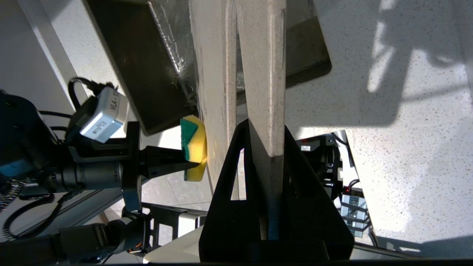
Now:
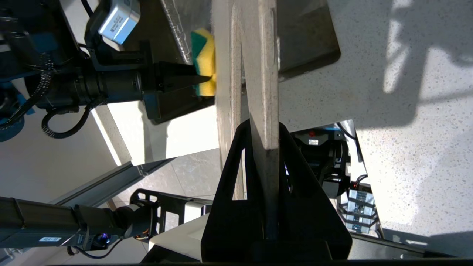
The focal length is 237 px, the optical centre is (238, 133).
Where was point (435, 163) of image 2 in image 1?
[425, 172]
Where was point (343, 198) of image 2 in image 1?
[336, 203]
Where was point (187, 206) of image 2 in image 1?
[181, 218]
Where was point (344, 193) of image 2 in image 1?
[337, 198]
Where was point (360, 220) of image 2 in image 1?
[354, 224]
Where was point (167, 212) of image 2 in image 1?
[160, 225]
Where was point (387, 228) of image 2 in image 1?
[381, 236]
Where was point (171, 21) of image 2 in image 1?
[162, 31]
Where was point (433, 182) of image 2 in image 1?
[424, 190]
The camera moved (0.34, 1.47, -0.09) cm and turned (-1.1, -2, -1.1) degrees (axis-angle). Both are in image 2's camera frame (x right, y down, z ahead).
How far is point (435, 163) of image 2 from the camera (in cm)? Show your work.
Match in image 1: (425, 172)
Lens distortion: small
Corrected for the turn = (425, 172) rotated by (1.1, 2, 1.1) degrees = (437, 172)
Shift in y = 172 - 163 = 9 px, too small to triangulate
Estimated depth ~ 38.1 cm
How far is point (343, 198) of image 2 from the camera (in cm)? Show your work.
Match in image 1: (336, 203)
Lens distortion: small
Corrected for the turn = (336, 203) rotated by (1.1, 2, 1.1) degrees = (344, 201)
Shift in y = 201 - 198 = 3 px, too small to triangulate
Estimated depth ~ 113.0 cm
